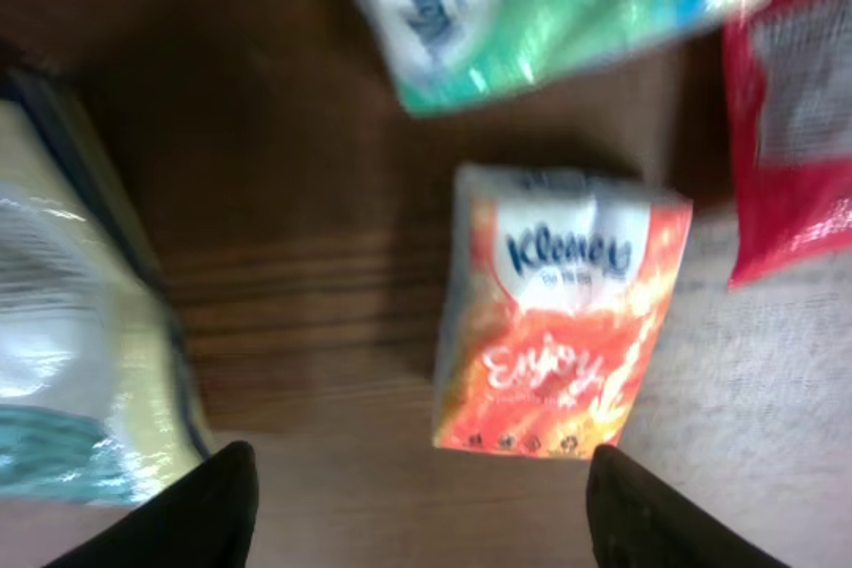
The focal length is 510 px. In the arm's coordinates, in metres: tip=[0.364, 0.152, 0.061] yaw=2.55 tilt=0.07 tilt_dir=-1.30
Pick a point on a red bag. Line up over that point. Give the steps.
Red bag: at (825, 56)
Spot straight below the gripper: (432, 317)
Error right in the image ≈ 0.078 m
Error up in the image ≈ 0.072 m
Image right, in the arm's axes = (cos(yaw), sin(yaw)) = (cos(2.55), sin(2.55)) = (-0.830, 0.558)
Image up, in the arm's axes = (-sin(yaw), cos(yaw)) = (-0.558, -0.830)
Move = error right × image right + error up × image up = 0.078 × (-0.830, 0.558) + 0.072 × (-0.558, -0.830) = (-0.105, -0.016) m
New position = tip + move = (0.364, 0.152) + (-0.105, -0.016) = (0.259, 0.136) m
Distance to move = √((-0.105)² + (-0.016)²) = 0.106 m
Lined up already (within 0.02 m)? 0.106 ≥ 0.02, so no
